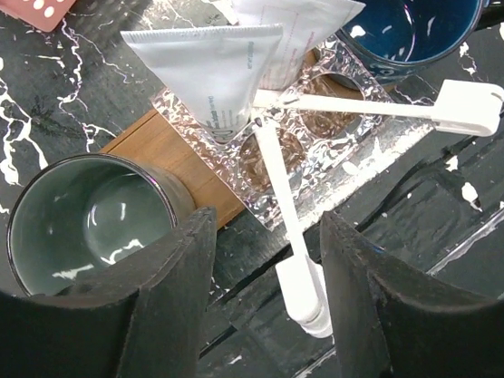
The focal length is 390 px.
How far must I translate sideways so my jaws align with the dark blue mug at (416, 23)? Answer: Right 10.8cm.
find the forward offset of the dark blue mug at (416, 23) from the fingertips along the tool axis Answer: Approximately 18.4cm.
Along the gripper's pointing direction, how far is the fingertip plane from the grey-green cup at (99, 205)? Answer: Approximately 7.7cm.
